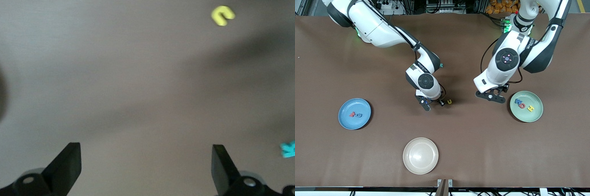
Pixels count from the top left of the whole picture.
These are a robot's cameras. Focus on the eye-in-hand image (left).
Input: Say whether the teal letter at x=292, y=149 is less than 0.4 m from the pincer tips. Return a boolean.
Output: true
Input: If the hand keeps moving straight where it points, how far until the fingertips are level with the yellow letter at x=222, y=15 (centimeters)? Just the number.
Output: 16.6
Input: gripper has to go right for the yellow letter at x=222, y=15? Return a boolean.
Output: true
